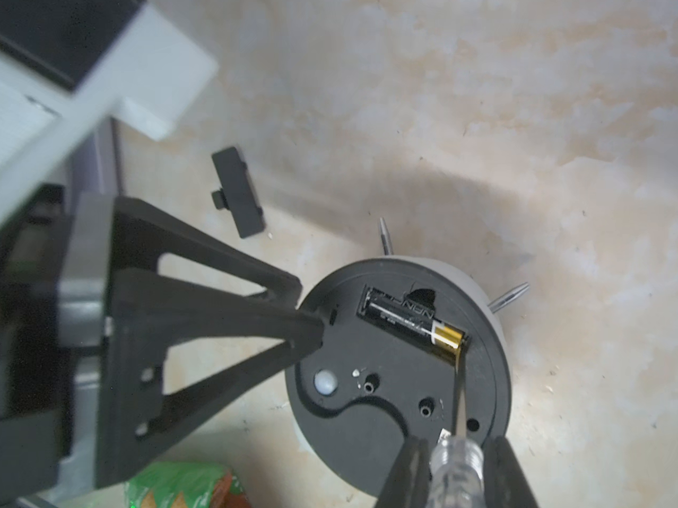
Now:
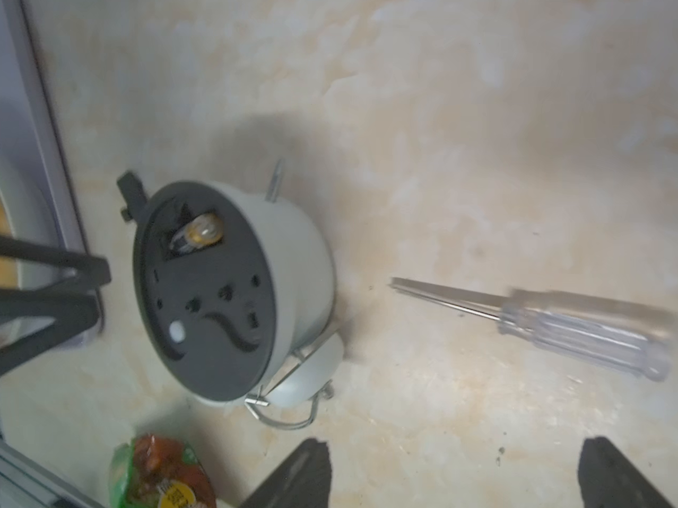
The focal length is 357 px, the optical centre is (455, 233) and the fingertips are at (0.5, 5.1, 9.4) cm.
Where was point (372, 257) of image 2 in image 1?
[566, 345]
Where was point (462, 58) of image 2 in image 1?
out of view
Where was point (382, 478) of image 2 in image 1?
out of view
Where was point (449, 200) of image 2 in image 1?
out of view
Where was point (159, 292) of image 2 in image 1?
[326, 335]
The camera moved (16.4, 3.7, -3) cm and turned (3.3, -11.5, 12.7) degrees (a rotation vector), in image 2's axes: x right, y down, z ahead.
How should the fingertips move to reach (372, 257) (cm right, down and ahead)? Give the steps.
In image 1: (566, 345)
Lens distortion: small
With the camera's turn undone = (566, 345) rotated by (-3.3, 11.5, -12.7) degrees = (682, 341)
Disparity in x = 682 − 372 = 310 px
Pixels from centre = 682 − 455 = 227 px
Depth = (focal length × move right − pixels from centre × move ahead) / disparity = (357 × 16.4 − 227 × (-3)) / 310 = (5854.8 − (-681)) / 310 = 6535.8 / 310 = 21.1 cm
Right of the camera = (x − centre x) × depth / focal length = (372 − 455) × 21.1 / 357 = -4.9 cm
Down from the camera = (y − centre y) × depth / focal length = (257 − 233) × 21.1 / 357 = 1.4 cm
From the fingertips = (right, down, depth) − fingertips = (-4.9, 1.4, 21.1) − (0.5, 5.1, 9.4) = (-5.4, -3.7, 11.7) cm
Is that point where the fingertips would close? no
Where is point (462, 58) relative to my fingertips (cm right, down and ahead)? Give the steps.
In image 1: out of view, so can't triangulate
Depth ≈ 17.5 cm
Right of the camera ≈ 0.3 cm
Down from the camera ≈ -8.1 cm
From the fingertips = (right, down, depth) − fingertips = (0.3, -8.1, 17.5) − (0.5, 5.1, 9.4) = (-0.2, -13.2, 8.1) cm
Is that point where the fingertips would close? no
